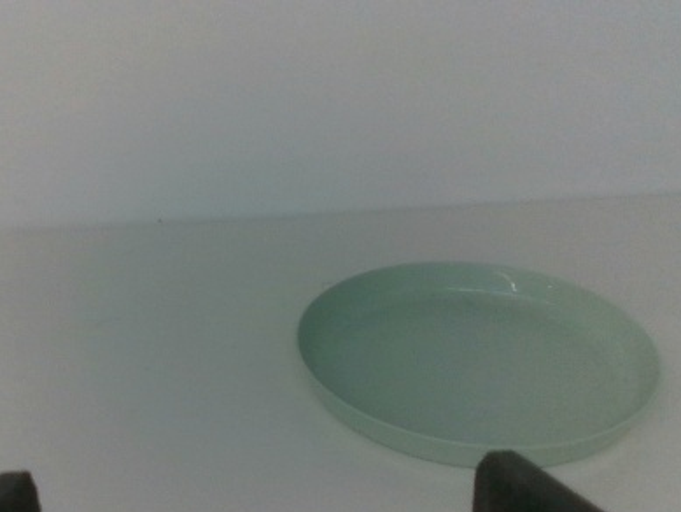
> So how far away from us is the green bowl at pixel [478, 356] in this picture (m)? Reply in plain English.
The range from the camera to the green bowl at pixel [478, 356] is 0.438 meters.
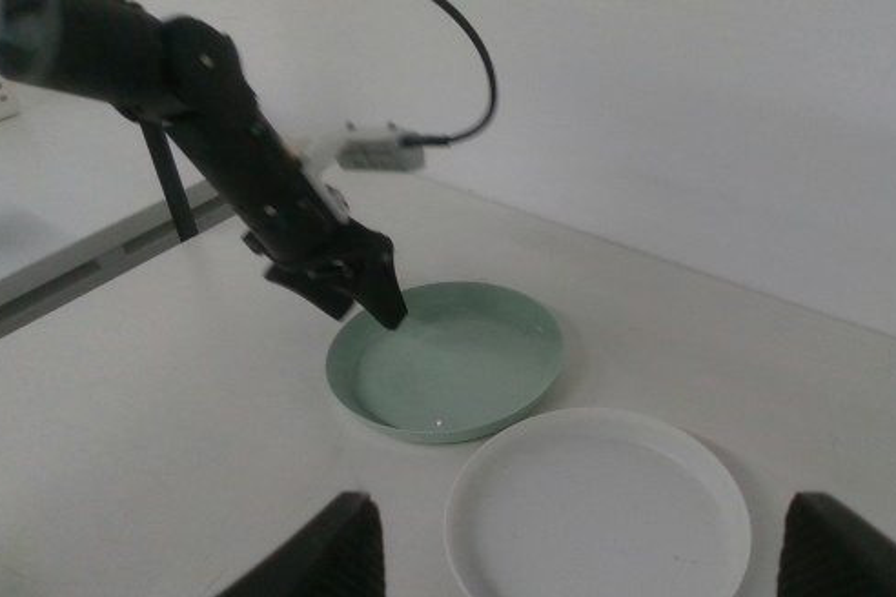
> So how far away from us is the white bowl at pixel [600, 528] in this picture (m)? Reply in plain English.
The range from the camera to the white bowl at pixel [600, 528] is 0.519 meters.
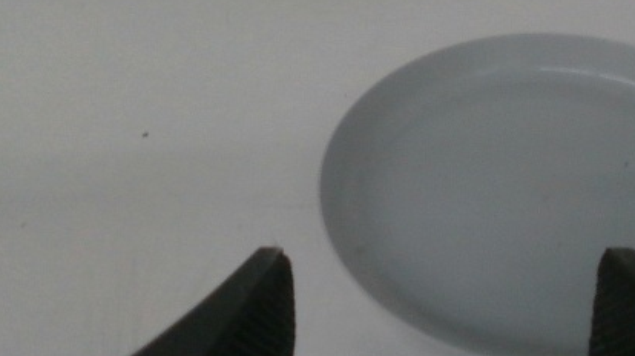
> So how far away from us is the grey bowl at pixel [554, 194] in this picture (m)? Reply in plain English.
The range from the camera to the grey bowl at pixel [554, 194] is 0.289 meters.
